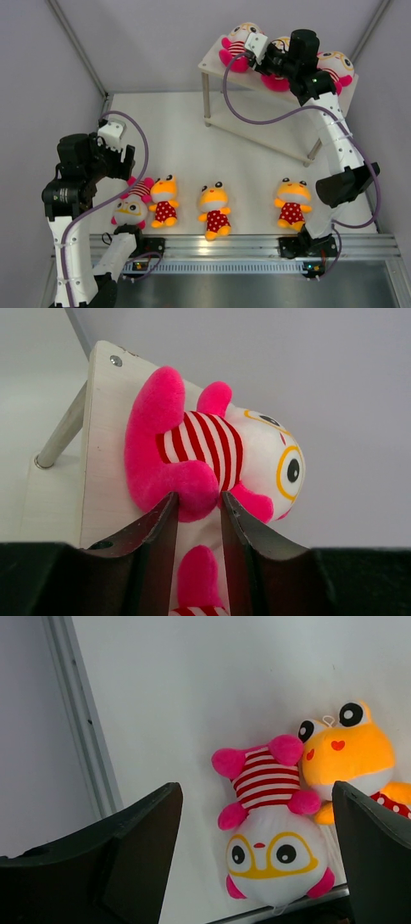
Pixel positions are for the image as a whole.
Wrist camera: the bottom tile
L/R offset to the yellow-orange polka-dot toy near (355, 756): 10.6cm to the right
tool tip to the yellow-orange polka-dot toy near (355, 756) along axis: 13.9cm
